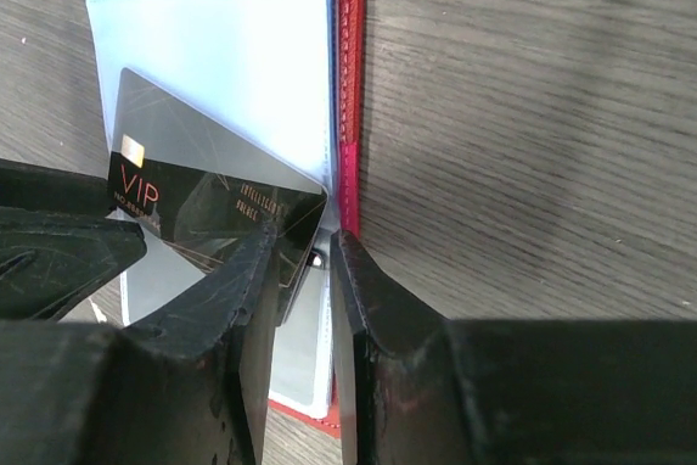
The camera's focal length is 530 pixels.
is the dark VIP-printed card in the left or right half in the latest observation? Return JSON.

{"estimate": "left"}

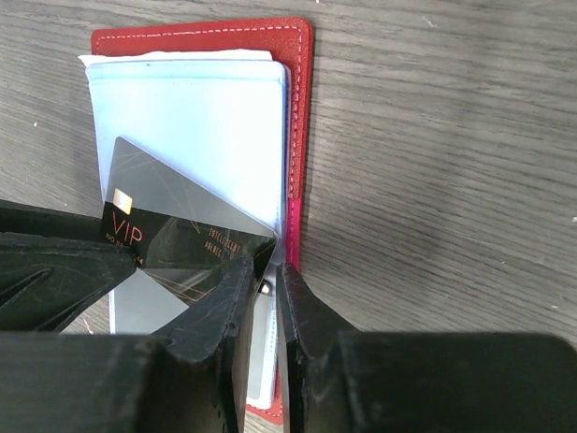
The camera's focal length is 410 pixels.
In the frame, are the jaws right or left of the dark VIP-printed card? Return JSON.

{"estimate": "right"}

